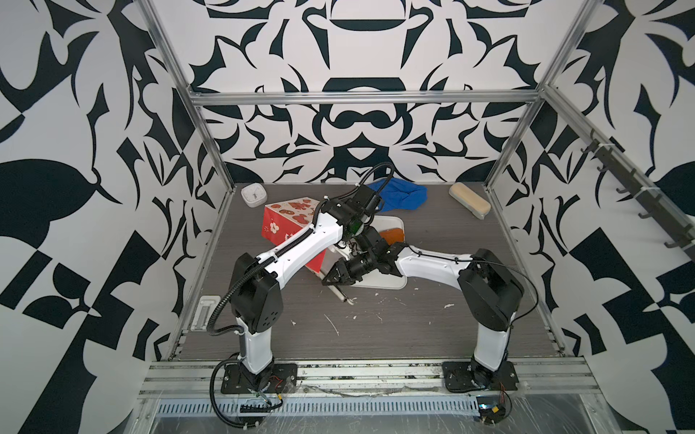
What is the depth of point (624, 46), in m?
0.68
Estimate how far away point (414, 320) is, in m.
0.85
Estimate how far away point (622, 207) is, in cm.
67.1
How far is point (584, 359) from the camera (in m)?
0.78
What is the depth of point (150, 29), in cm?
77.7
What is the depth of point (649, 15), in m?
0.62
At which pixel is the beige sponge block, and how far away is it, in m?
(480, 208), 1.114 m
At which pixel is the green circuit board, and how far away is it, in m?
(491, 409), 0.712 m
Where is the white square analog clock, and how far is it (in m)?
(255, 195), 1.143 m
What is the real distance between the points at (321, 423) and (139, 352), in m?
0.51
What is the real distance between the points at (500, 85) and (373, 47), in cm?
46.3
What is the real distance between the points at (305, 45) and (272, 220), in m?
0.55
